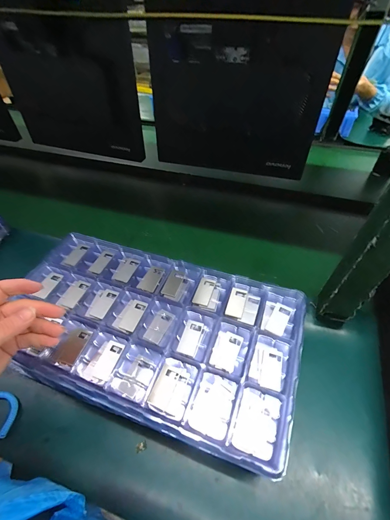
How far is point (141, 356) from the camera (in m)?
0.326
